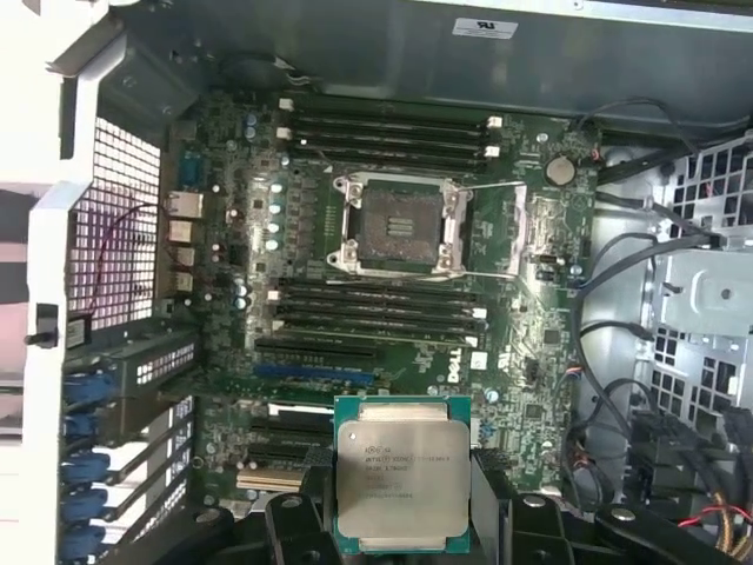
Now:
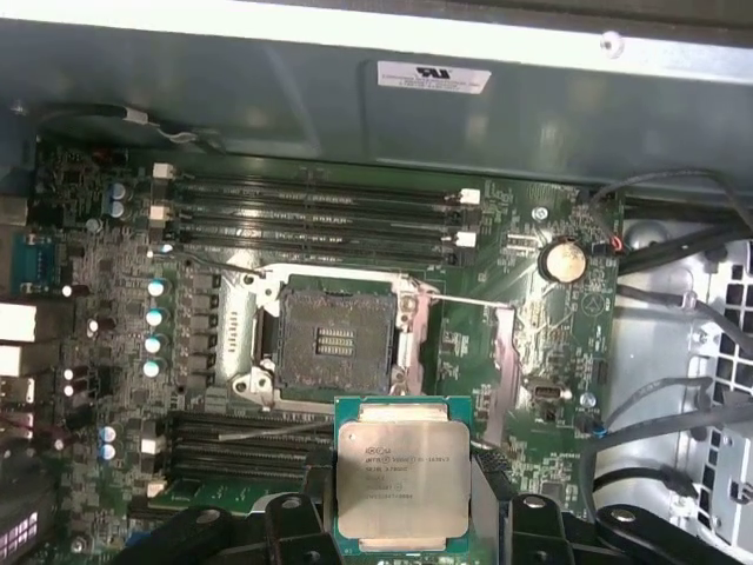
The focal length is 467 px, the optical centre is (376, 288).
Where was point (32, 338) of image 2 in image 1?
[199, 216]
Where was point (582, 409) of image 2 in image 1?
[572, 276]
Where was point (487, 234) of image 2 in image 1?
[506, 152]
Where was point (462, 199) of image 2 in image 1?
[490, 124]
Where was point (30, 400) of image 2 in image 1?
[190, 264]
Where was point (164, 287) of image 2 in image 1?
[281, 188]
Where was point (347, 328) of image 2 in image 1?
[408, 217]
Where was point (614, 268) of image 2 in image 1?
[595, 177]
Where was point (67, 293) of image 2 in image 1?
[216, 190]
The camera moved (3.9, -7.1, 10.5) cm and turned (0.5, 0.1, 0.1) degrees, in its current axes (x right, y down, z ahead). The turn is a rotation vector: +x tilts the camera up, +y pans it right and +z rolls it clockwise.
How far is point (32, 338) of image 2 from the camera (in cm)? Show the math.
Same point in image 1: (199, 216)
Lens distortion: small
With the camera's turn undone = (199, 216) rotated by (-0.5, -0.1, -0.1) degrees = (198, 220)
Parallax in x = 198 - 32 = 166 px
Pixels from centre = 198 - 376 = -178 px
Depth = (focal length · move right - pixels from centre · move ahead) / parallax = (467 · 3.9 - (-178) · 10.5) / 166 = (1821.3 - (-1869)) / 166 = 3690.3 / 166 = 22.2 cm
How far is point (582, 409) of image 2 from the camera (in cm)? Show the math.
Same point in image 1: (572, 276)
Lens distortion: small
With the camera's turn undone = (572, 276) rotated by (-0.5, -0.1, -0.1) degrees = (571, 280)
Parallax in y = 280 - 409 = -129 px
Pixels from centre = 280 - 288 = -8 px
Depth = (focal length · move down - pixels from centre · move ahead) / parallax = (467 · (-7.1) - (-8) · 10.5) / (-129) = (-3315.7 - (-84)) / (-129) = -3231.7 / (-129) = 25.1 cm
